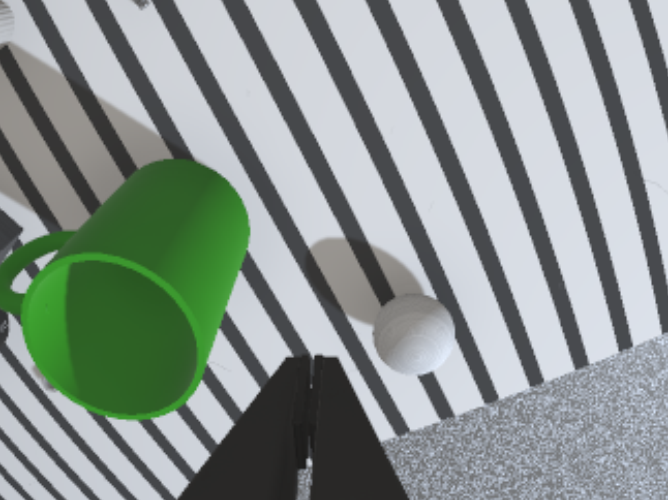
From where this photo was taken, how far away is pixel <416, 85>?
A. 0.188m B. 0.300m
B.

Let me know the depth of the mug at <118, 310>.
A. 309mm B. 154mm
A.

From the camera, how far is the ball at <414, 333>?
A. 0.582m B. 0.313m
B.

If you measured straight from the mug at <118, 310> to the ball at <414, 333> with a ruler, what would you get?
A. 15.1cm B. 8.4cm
A.

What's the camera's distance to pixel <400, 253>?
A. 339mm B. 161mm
A.

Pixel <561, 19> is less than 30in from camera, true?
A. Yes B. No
A.

